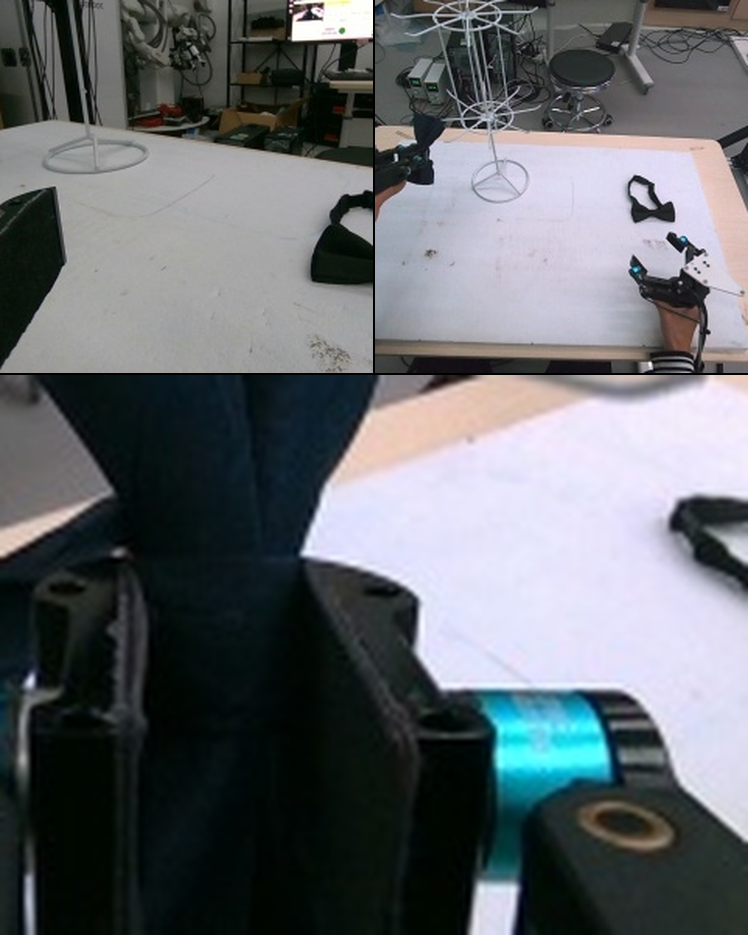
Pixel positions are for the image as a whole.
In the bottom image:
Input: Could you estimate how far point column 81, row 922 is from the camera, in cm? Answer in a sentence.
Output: Relative to the camera, point column 81, row 922 sits at a depth of 7 cm.
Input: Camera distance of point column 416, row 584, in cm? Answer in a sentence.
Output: Along the camera's viewing axis, point column 416, row 584 is 50 cm out.
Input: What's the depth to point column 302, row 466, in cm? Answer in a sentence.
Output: Along the camera's viewing axis, point column 302, row 466 is 9 cm out.
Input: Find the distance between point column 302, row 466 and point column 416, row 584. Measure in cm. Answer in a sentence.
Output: Point column 302, row 466 and point column 416, row 584 sit about 41 cm from each other.
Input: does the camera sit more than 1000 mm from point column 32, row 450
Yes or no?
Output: Yes.
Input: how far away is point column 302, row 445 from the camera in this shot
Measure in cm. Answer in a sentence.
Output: Point column 302, row 445 has a depth from the camera of 9 cm.
